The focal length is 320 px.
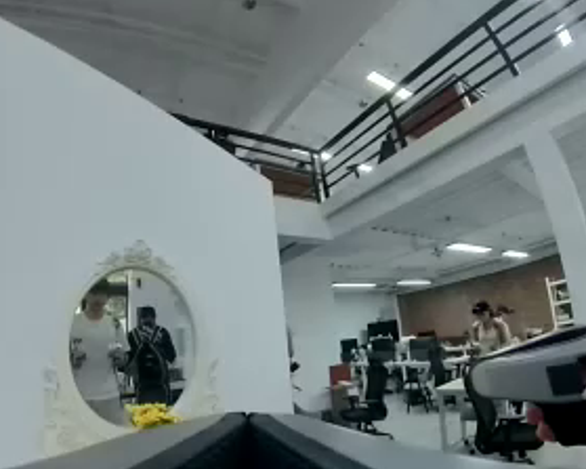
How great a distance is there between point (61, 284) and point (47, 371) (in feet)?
0.96

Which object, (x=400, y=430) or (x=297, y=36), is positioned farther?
(x=297, y=36)

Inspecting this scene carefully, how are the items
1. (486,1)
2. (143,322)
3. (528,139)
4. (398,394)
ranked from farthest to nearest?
(398,394) > (486,1) > (528,139) > (143,322)

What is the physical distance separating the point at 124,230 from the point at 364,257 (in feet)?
14.95

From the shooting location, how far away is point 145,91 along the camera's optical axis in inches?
203.08

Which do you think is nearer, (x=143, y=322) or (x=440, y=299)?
(x=143, y=322)

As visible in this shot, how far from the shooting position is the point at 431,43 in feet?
14.18

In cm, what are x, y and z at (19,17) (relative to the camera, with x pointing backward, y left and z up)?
(-318.9, 391.0, 334.2)

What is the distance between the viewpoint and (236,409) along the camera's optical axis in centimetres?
113.4

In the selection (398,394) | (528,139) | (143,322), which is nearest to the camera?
(143,322)

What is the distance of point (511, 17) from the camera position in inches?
103.47

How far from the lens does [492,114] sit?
2336 mm

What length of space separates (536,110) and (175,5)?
4.60 m

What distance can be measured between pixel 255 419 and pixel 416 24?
5.36 meters

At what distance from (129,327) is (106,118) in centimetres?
90.8

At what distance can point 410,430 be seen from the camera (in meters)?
3.88

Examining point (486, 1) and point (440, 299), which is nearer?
point (486, 1)

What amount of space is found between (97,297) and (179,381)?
435mm

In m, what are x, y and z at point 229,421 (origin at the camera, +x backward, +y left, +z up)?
(-0.088, 0.019, -0.059)

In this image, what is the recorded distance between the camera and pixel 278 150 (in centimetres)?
421.3

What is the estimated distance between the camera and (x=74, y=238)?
973 millimetres

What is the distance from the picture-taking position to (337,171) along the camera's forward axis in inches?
166.19

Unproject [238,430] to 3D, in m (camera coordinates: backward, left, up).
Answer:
(-0.087, 0.016, -0.061)
